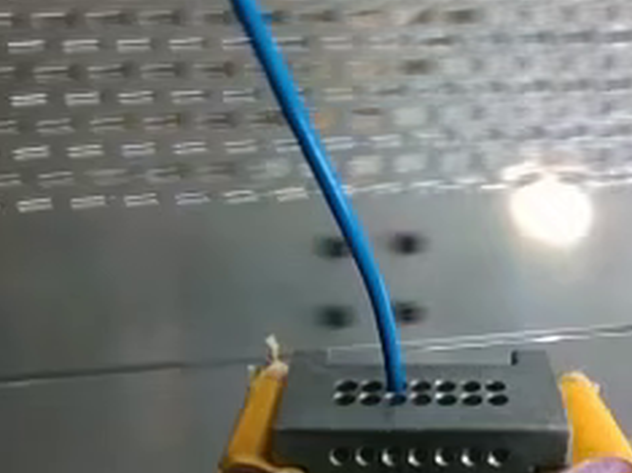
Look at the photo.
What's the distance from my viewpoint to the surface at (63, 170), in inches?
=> 13.2 in
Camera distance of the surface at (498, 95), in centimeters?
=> 34.4 cm
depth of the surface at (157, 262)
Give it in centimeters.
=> 34.0 cm
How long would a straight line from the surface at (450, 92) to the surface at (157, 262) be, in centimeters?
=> 14.1 cm
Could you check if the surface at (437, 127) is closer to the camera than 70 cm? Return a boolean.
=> True
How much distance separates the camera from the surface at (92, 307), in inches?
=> 13.4 in
